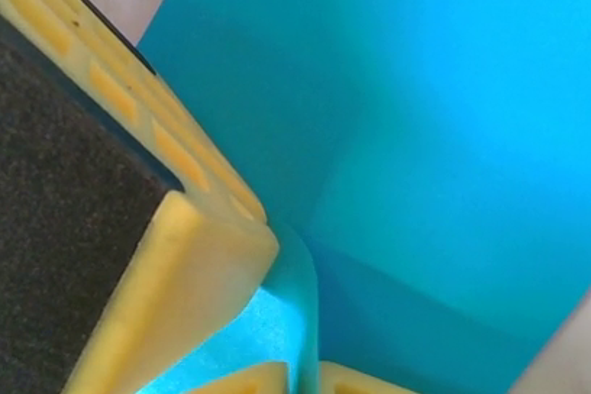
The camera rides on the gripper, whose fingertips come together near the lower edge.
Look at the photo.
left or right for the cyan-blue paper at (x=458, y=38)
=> right
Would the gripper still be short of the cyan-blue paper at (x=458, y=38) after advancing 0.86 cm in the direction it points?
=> Yep
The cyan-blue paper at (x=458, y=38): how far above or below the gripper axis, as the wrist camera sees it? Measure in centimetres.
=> 5.3 up
